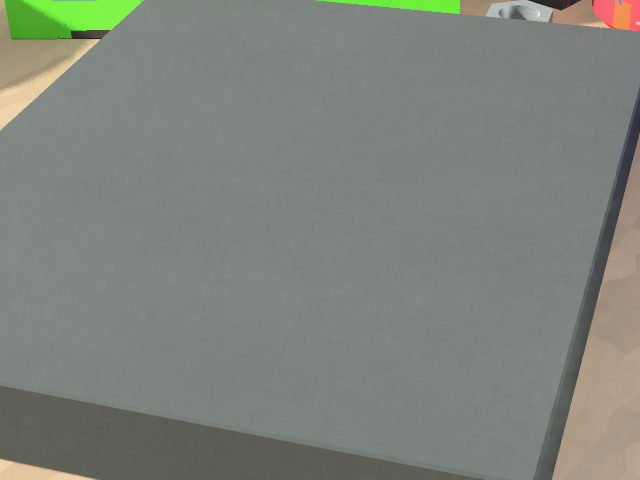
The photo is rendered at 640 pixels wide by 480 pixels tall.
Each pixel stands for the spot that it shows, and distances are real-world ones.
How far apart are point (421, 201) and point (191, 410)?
0.111m

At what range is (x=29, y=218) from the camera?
0.390 meters

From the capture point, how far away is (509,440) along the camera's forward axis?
0.301 metres

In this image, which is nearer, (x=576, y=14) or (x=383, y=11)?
(x=383, y=11)

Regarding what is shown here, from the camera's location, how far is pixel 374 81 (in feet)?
1.509

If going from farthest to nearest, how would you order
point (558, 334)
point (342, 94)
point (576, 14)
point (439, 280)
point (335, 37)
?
point (576, 14), point (335, 37), point (342, 94), point (439, 280), point (558, 334)

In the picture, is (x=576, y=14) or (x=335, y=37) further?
(x=576, y=14)

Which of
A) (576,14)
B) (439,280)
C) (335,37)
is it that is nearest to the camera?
(439,280)

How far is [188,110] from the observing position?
446 millimetres

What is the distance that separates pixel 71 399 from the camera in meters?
0.319

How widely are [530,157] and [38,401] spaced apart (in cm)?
17.4

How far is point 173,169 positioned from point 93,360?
0.319ft

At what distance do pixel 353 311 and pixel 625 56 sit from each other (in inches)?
7.15

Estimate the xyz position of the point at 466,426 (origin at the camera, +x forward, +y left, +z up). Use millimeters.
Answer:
(305, -34, -43)

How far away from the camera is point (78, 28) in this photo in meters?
0.562

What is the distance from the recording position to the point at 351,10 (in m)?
0.514

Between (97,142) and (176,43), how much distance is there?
0.079m

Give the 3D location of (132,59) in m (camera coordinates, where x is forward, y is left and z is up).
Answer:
(0.482, 0.069, 0.066)

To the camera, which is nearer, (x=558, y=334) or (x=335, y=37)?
(x=558, y=334)

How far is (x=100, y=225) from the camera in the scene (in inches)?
15.16

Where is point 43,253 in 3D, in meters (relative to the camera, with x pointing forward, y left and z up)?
(0.373, 0.079, -0.004)

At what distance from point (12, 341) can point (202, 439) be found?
0.202 ft

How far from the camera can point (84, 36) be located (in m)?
0.564
